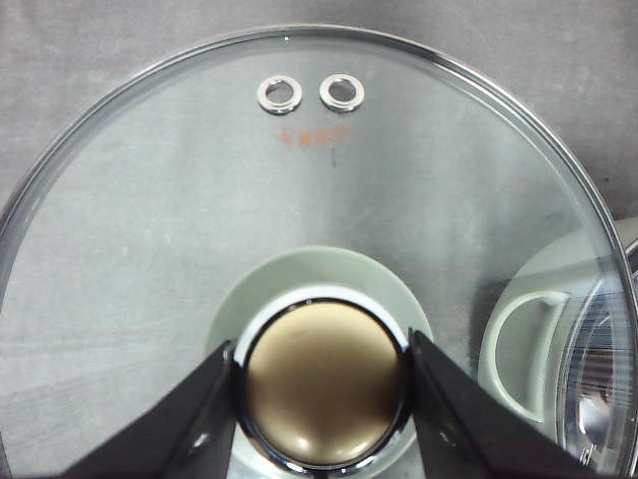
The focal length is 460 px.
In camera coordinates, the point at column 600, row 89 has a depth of 40.4 cm.
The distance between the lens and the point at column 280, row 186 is 40.6 cm.
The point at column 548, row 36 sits 41.3 cm from the camera.
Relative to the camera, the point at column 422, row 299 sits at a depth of 38.7 cm.
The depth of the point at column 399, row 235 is 40.0 cm.
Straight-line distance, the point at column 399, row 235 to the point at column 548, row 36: 22.7 cm.
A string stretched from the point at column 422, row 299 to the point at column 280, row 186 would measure 15.7 cm.
